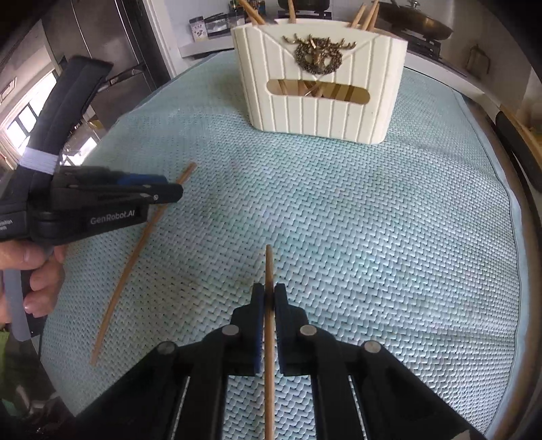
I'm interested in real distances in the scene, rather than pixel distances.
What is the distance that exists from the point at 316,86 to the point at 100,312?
0.982 feet

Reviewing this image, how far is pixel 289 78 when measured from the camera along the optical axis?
150 millimetres

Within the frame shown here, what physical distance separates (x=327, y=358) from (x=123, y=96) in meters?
1.31

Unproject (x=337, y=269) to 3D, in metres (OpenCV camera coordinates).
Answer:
(0.050, 0.026, 0.144)

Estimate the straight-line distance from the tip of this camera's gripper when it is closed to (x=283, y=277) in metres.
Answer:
0.02

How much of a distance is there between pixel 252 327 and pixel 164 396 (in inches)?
1.92

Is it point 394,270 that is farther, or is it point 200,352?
point 394,270

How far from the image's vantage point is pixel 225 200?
0.18 m

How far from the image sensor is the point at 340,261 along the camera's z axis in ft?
0.48

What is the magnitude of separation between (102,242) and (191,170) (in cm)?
13.4

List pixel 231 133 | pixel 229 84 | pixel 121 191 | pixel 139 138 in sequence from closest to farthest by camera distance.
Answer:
pixel 121 191
pixel 231 133
pixel 139 138
pixel 229 84

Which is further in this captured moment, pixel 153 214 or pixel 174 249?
pixel 153 214

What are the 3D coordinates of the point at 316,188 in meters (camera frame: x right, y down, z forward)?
(0.043, -0.040, 0.178)

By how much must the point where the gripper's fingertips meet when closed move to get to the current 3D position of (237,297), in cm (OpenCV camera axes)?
(-2.3, 0.8, 1.4)

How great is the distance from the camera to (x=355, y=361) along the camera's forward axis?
0.06 m

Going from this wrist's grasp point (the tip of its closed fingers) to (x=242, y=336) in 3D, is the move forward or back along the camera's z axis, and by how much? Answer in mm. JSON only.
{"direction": "back", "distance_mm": 50}

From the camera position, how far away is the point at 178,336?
132mm

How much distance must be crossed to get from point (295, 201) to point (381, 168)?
10.1 centimetres

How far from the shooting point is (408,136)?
0.678ft

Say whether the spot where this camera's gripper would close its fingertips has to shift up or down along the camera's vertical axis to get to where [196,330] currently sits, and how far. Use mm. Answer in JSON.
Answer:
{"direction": "down", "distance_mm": 33}

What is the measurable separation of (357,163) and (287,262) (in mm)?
125

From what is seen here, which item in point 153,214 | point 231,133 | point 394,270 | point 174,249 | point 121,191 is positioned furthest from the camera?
point 231,133

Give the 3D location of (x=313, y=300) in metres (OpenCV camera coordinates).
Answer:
(0.031, 0.046, 0.136)

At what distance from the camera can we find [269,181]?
187 millimetres

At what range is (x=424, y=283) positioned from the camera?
0.13 m

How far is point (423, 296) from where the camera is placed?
124mm

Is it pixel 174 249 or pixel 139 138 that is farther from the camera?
pixel 139 138
